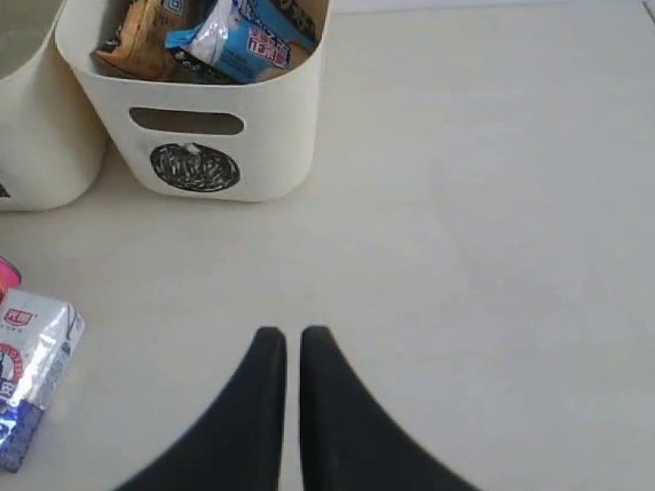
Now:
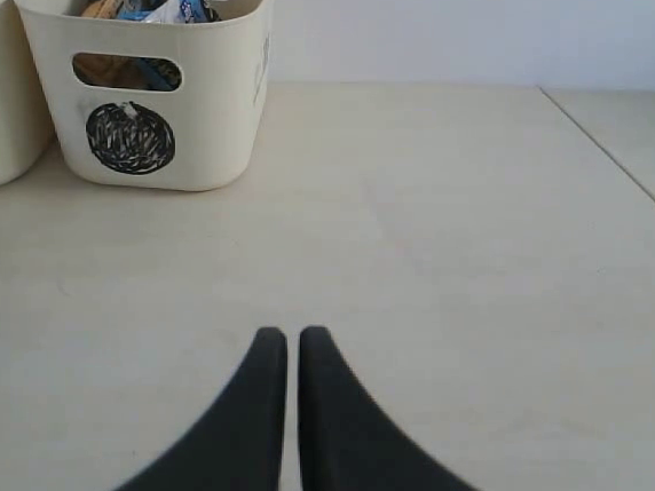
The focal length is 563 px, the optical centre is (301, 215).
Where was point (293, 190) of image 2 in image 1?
[360, 192]
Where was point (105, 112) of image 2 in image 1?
[168, 149]
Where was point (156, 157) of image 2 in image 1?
[221, 181]
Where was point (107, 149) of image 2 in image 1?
[172, 175]
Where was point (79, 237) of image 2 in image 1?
[157, 267]
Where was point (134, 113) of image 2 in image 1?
[197, 151]
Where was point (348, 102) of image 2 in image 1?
[418, 45]
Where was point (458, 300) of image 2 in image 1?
[528, 344]
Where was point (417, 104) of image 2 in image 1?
[497, 43]
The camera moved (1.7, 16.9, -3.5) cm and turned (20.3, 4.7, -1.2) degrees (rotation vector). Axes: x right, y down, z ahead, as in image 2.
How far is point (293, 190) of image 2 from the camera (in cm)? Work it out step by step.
In image 1: (360, 192)
Lens distortion: small
With the camera's turn undone = (360, 192) rotated by (-20.3, -4.7, 1.2) degrees = (313, 398)
Shift in y = 398 - 190 = 208 px
Pixels from centre = 398 - 215 = 183 px
Depth = (focal length * move down - pixels from centre * move ahead) / shift = (563 * 16.9 - 183 * (-3.5)) / 208 = (9514.7 - (-640.5)) / 208 = 10155.2 / 208 = 48.8 cm
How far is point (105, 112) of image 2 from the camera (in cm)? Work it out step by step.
In image 1: (168, 149)
Lens distortion: small
With the camera's turn undone = (168, 149) rotated by (-20.3, -4.7, 1.2) degrees = (114, 349)
Shift in y = 349 - 112 = 237 px
Pixels from centre = 349 - 215 = 134 px
Depth = (focal length * move down - pixels from centre * move ahead) / shift = (563 * 16.9 - 134 * (-3.5)) / 237 = (9514.7 - (-469)) / 237 = 9983.7 / 237 = 42.1 cm
